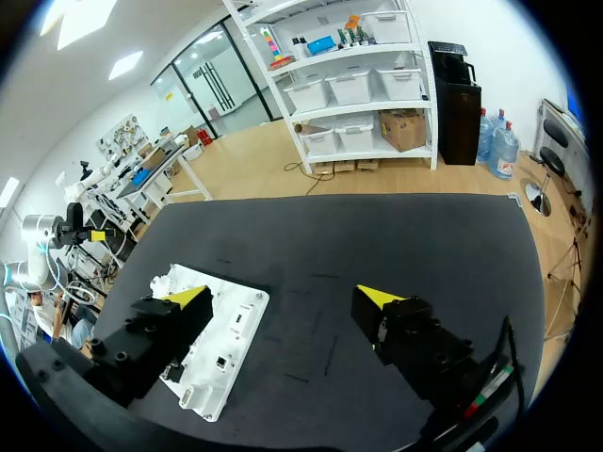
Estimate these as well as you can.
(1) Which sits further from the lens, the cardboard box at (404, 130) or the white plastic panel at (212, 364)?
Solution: The cardboard box
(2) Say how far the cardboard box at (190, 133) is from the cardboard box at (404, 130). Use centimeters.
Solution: 364.7 cm
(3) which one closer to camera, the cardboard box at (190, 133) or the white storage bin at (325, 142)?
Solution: The white storage bin
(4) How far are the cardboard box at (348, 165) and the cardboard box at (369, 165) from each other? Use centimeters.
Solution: 18.3 cm
